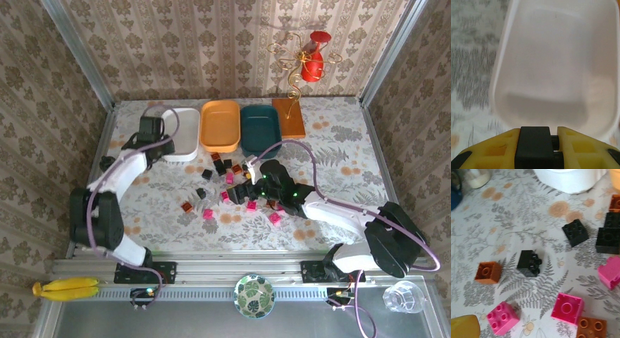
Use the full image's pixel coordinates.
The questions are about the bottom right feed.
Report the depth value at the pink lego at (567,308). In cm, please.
About 20.5 centimeters.

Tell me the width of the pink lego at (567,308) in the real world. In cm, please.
About 3.4 centimeters.

